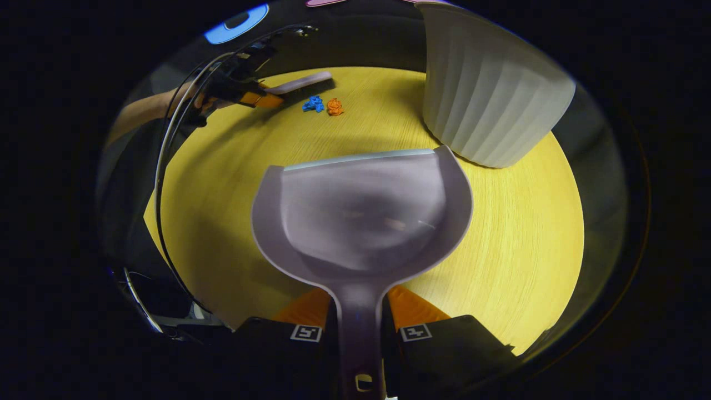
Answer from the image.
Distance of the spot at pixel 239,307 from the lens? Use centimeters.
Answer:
15.9cm
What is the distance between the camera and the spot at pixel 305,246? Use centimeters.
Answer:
16.5cm
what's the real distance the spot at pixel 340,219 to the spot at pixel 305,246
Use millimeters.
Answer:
47mm
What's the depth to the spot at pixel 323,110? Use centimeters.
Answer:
28.0cm
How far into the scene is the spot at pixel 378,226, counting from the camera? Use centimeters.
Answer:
16.8cm
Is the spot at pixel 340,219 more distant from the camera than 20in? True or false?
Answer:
False
